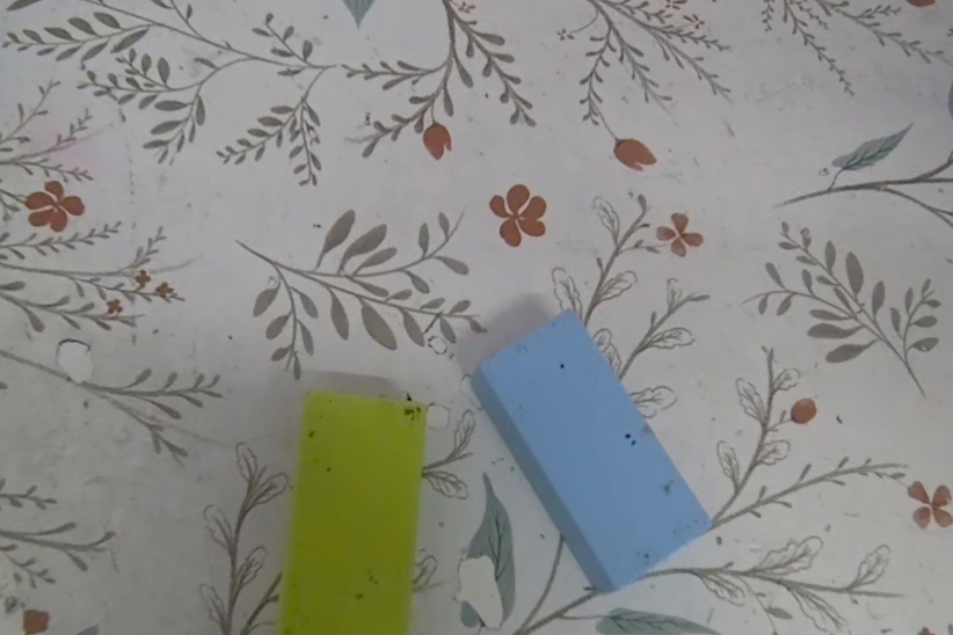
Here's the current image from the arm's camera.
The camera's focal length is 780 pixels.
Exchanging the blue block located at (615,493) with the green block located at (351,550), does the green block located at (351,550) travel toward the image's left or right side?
right
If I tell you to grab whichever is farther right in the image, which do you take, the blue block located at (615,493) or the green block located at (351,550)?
the blue block
